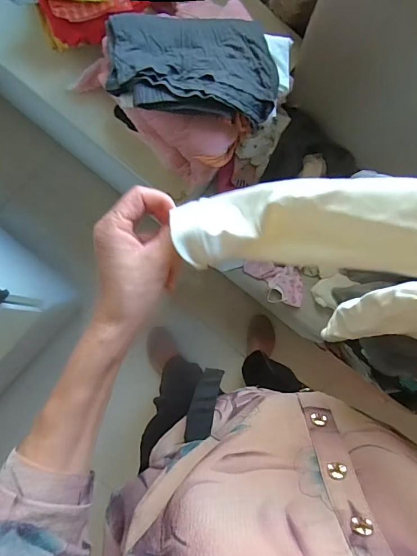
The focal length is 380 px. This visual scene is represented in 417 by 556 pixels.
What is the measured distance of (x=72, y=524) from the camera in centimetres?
29.9

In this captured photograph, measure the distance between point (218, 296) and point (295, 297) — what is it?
34.0 centimetres

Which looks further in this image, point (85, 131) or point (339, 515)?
point (85, 131)

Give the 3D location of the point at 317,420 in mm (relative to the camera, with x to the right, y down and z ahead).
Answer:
(88, 114, 304)

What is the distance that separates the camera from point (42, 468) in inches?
11.33

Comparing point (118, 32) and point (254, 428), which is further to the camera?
point (118, 32)

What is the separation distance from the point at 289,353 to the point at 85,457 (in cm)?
100.3

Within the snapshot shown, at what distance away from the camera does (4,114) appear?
1194 mm

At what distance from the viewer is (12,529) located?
10.20 inches

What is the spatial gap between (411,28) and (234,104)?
0.38 meters

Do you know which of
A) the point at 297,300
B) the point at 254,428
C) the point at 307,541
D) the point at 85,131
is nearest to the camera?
the point at 307,541

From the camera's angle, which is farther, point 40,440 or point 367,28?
point 367,28

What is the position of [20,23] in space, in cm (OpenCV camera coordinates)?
(-39.4, -53.3, 79.5)

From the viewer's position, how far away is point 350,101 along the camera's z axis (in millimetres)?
905

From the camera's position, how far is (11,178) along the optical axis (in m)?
1.28

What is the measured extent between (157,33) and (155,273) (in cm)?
55.0

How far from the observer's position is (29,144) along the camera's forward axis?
1213 mm

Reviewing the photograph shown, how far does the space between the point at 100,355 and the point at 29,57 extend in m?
0.81

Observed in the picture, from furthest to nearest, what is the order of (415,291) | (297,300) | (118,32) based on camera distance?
(297,300) → (118,32) → (415,291)

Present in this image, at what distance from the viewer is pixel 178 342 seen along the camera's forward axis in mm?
1290

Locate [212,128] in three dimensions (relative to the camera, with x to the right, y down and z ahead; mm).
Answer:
(7, -264, 671)

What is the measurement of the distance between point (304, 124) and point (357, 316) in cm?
81.6

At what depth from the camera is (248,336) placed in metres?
1.25
